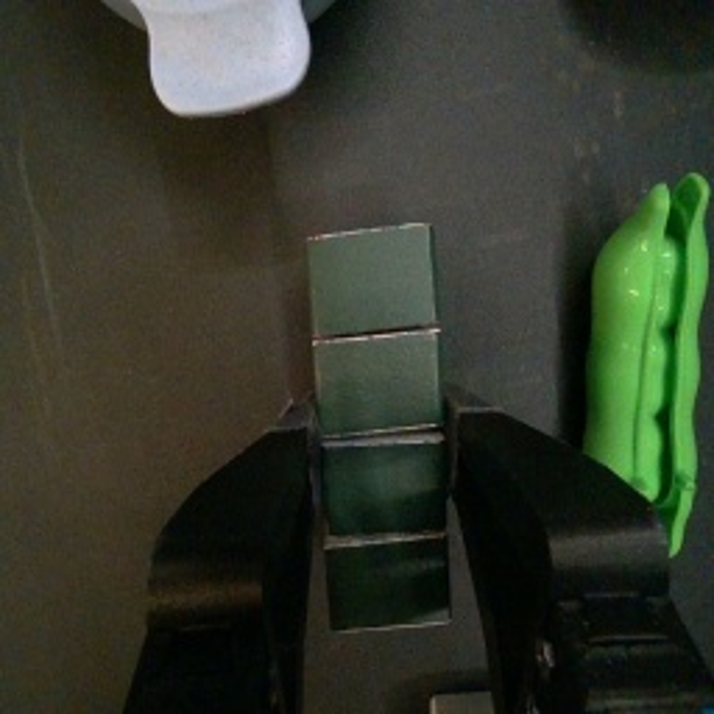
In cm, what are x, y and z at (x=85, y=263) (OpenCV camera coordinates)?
(-10.3, -2.6, 16.3)

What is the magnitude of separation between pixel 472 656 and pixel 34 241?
205 millimetres

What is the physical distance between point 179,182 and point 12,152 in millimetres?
64

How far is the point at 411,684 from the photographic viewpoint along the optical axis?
0.168 m

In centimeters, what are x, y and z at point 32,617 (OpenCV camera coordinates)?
(-12.7, 7.6, 16.8)

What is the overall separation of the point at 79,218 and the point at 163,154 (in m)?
0.037

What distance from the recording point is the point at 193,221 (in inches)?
6.38

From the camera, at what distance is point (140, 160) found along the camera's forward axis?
16.1cm

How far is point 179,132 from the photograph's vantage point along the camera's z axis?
0.161 m

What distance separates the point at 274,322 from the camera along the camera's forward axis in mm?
163

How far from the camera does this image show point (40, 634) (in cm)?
16.8

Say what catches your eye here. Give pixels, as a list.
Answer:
- sushi roll [377, 422]
- bright green pod [648, 338]

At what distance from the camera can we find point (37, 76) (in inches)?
6.33

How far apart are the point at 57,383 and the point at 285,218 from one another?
0.325 feet

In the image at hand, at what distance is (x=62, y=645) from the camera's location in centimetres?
16.8
